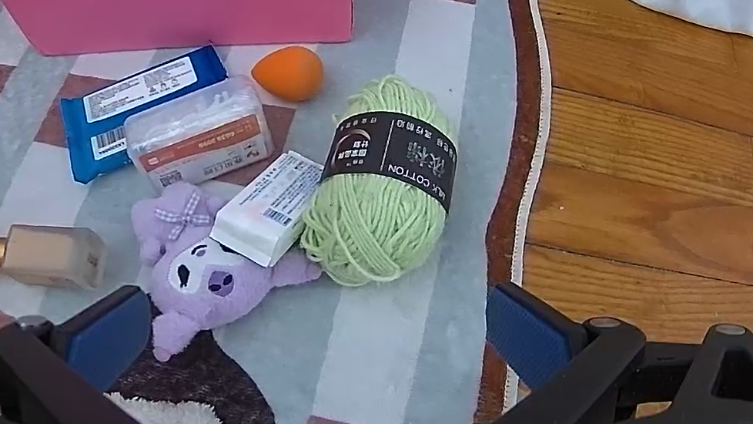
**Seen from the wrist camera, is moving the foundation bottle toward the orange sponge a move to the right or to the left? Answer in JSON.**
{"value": "right"}

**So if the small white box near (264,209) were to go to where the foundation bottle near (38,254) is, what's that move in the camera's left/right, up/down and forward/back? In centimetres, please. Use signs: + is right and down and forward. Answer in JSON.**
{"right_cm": -15.1, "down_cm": 3.3, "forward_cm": 0.8}

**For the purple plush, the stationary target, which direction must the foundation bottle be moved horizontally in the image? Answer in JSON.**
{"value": "right"}

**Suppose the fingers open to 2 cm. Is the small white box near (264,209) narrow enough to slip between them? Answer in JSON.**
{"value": false}

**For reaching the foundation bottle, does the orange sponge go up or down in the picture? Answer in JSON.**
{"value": "down"}

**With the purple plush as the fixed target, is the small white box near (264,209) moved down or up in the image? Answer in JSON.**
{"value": "down"}

